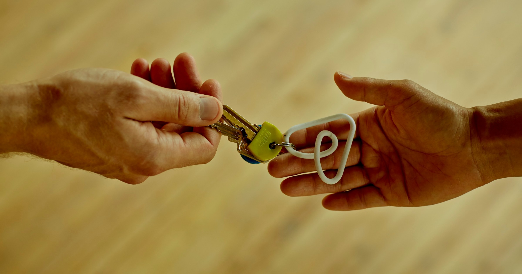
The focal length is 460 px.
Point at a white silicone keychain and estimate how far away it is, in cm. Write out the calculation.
Position in the image: (318, 145)
Edges: (300, 124), (345, 165)
Apparent size = √((345 − 300)² + (165 − 124)²) = 61 px
True size ≈ 5.2 cm
Depth = focal length × true size / apparent size = 460 × 5.2 / 61 = 39.2 cm
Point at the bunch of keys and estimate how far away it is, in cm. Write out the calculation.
Position in the image: (251, 137)
Edges: (216, 121), (295, 147)
Apparent size = √((295 − 216)² + (147 − 121)²) = 83 px
True size ≈ 7.2 cm
Depth = focal length × true size / apparent size = 460 × 7.2 / 83 = 39.9 cm
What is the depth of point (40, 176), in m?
0.499
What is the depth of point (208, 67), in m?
0.540
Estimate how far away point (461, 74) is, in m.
0.567
